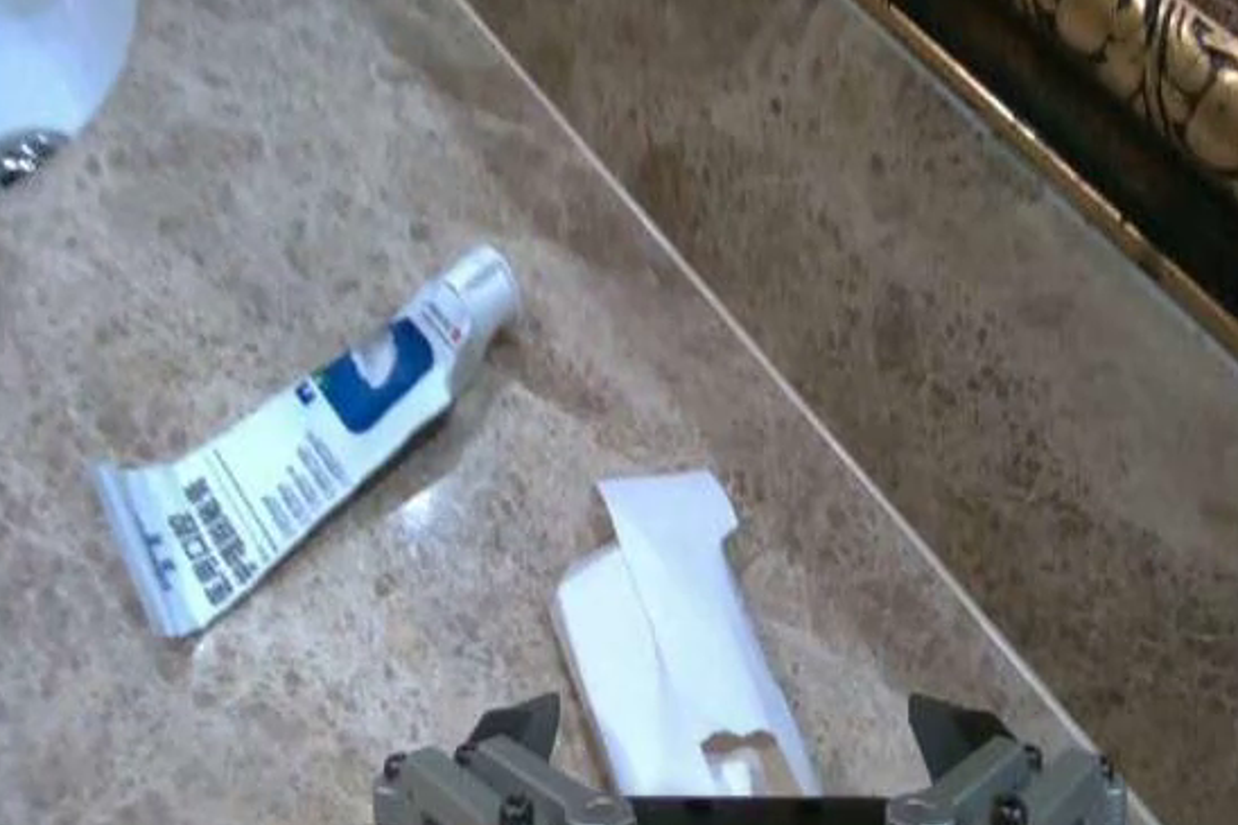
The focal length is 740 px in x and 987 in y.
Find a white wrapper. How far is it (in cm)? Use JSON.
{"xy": [674, 638], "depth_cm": 23.9}
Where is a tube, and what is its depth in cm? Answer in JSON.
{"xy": [308, 444], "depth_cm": 26.4}
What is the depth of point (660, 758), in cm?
22.1
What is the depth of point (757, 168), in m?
0.300
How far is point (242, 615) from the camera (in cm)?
23.9
